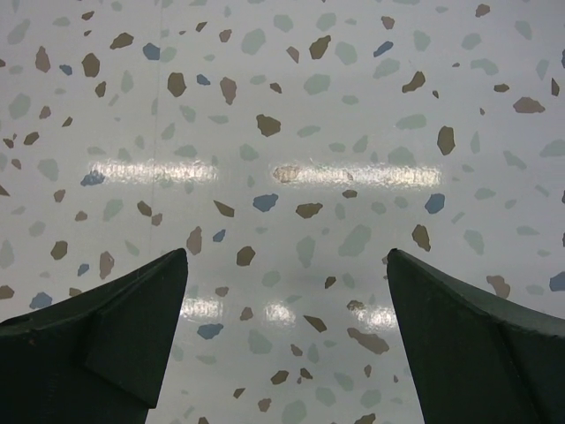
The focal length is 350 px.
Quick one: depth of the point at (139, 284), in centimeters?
10.3 centimeters

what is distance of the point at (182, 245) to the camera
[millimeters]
257 millimeters

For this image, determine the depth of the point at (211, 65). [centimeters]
25.9 centimeters

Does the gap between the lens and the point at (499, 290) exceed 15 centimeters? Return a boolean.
true

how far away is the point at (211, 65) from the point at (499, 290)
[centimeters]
26.3 centimeters

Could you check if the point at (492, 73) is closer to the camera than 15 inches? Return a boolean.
true

